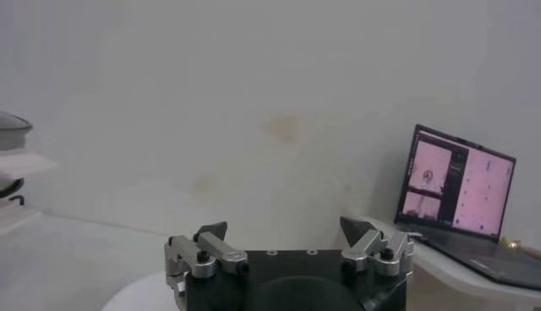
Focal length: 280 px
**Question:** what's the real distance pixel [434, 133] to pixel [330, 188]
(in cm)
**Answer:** approx 29.4 centimeters

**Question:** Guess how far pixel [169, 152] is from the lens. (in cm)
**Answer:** It's about 64.8 centimeters away.

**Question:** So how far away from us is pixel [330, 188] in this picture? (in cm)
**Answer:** Approximately 73.3 centimeters.

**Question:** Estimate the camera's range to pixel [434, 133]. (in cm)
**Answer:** About 69.6 centimeters from the camera.

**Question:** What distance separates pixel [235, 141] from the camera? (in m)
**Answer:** The camera is 0.676 meters from pixel [235, 141].

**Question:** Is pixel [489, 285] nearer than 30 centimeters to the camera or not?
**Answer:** no

